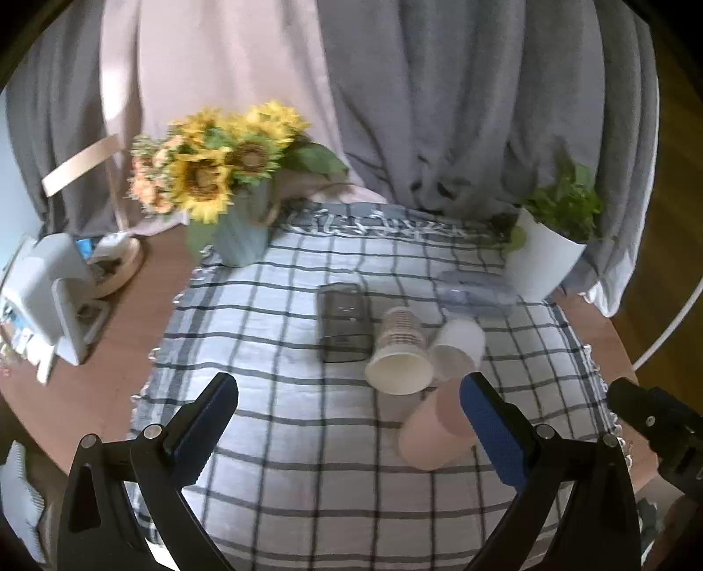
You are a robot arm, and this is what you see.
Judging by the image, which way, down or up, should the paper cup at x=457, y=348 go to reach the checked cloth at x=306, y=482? Down.
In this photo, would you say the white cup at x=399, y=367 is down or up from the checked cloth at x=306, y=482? Up.
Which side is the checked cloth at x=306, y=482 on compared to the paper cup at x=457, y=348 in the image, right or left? Left.
